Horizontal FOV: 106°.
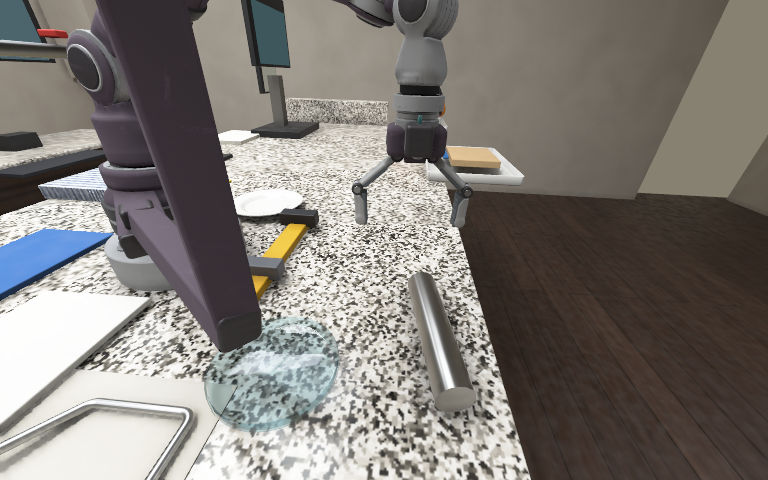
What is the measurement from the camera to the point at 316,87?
9.548 ft

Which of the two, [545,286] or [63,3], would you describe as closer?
[545,286]

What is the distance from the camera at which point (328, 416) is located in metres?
0.251

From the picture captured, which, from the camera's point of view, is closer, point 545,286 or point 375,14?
point 375,14

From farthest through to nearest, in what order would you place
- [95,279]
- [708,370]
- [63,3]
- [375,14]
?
[63,3] → [708,370] → [95,279] → [375,14]

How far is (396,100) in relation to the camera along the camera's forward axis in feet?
0.830

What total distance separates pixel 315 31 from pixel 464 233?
2.278 m

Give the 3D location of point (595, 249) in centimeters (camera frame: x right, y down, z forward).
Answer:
(159.7, 7.2, 221.1)

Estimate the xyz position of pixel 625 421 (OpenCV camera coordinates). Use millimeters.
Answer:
(905, 680, 1097)

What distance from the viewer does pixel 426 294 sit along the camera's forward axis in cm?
34.0

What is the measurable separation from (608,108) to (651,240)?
1.318 meters

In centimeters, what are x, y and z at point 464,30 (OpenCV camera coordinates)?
(71.0, -184.8, 258.3)

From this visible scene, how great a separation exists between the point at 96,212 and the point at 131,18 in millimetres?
702

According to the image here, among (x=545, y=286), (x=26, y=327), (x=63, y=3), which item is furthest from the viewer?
(x=63, y=3)

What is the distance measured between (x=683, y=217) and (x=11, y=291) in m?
4.118

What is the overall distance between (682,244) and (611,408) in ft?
6.530

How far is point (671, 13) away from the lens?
2406 mm

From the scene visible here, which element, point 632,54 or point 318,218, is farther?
point 632,54

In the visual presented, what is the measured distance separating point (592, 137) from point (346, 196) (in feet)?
10.580

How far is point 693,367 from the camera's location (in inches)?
51.75

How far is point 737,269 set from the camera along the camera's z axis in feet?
6.645

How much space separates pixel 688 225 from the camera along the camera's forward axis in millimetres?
2633

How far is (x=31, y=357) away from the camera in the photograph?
11.10 inches
